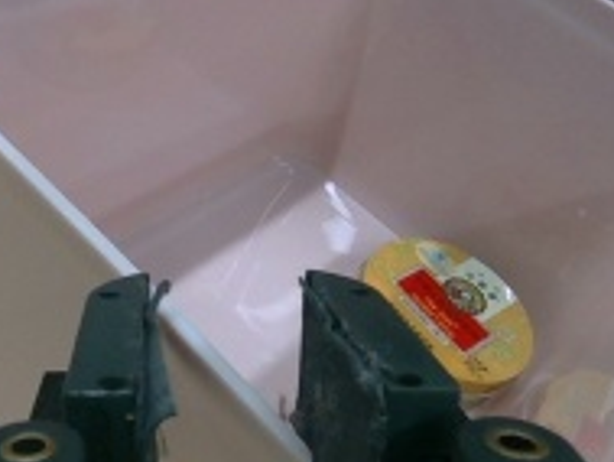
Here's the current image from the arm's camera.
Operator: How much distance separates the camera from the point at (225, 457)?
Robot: Approximately 10.2 centimeters.
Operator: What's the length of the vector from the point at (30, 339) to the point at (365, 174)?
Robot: Approximately 21.2 centimeters.
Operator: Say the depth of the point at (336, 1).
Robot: Approximately 29.5 centimeters.
